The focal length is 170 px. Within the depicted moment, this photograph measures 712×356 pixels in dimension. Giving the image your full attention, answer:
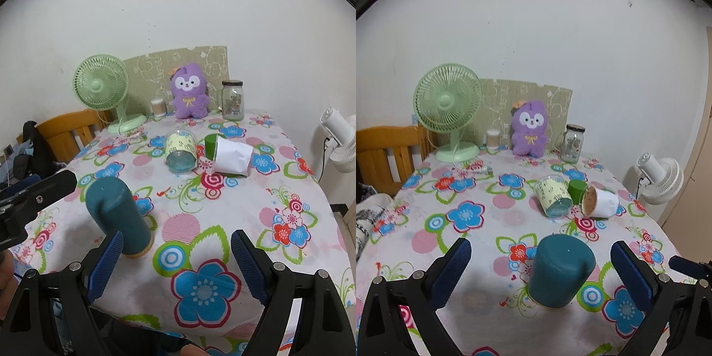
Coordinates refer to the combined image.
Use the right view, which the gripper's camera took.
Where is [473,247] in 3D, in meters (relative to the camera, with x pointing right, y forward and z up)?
(-0.107, 0.261, -0.119)

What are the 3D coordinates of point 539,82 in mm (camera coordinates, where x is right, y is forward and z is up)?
(18, 610, 389)

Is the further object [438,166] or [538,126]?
[538,126]

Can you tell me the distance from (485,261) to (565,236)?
5.96 inches

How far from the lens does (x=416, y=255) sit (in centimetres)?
21.7

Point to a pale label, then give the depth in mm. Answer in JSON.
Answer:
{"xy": [555, 197], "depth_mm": 326}

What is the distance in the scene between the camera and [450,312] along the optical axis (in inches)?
5.98

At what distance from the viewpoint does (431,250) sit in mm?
237

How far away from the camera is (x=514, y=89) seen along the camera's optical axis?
61.0cm

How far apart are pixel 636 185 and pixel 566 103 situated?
709 mm

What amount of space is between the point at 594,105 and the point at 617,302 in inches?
29.02

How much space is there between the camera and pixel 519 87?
609 millimetres

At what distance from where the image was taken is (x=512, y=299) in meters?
0.19

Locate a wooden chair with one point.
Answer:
[387, 153]

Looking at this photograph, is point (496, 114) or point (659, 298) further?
point (496, 114)

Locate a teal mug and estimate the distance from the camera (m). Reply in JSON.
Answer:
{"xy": [560, 270], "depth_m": 0.138}

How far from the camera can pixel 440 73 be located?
0.36 m

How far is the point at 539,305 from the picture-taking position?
0.610 feet

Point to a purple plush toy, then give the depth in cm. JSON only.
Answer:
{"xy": [529, 128], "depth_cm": 60.5}

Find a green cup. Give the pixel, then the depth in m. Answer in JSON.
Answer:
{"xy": [577, 191], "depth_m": 0.396}

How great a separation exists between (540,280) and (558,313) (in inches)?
3.24

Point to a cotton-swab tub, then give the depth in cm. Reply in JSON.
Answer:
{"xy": [493, 138], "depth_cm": 65.1}

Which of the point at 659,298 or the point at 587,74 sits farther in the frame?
the point at 587,74
